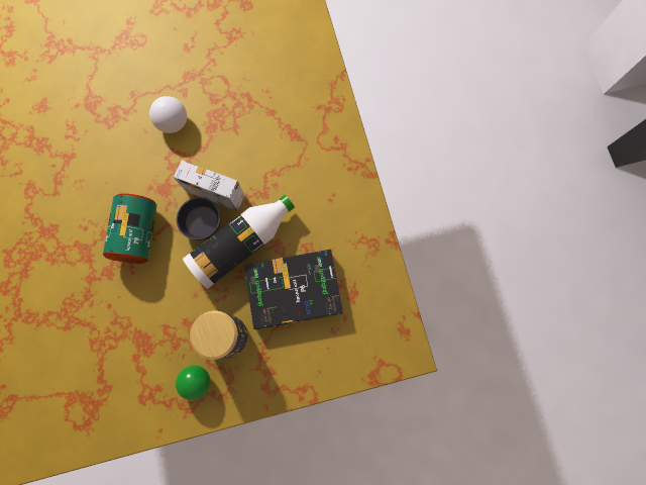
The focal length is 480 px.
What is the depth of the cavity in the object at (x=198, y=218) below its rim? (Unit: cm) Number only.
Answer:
2.5
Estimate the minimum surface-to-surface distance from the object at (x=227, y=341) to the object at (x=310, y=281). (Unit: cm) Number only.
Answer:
1.5
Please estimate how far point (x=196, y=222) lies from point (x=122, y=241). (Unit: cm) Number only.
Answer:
13.3
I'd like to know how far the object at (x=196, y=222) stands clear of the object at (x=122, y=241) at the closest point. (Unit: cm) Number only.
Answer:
3.9
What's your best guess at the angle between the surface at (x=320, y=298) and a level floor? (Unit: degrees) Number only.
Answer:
0
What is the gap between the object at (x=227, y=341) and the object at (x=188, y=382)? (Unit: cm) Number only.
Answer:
2.4
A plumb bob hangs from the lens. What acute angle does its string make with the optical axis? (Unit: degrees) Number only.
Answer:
12
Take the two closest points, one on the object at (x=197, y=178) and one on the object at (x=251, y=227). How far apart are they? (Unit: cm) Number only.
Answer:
2.1
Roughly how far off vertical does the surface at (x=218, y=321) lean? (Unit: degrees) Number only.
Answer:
90
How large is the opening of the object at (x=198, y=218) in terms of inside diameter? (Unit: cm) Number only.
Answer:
7.3
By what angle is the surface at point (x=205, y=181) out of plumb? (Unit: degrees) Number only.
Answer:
89
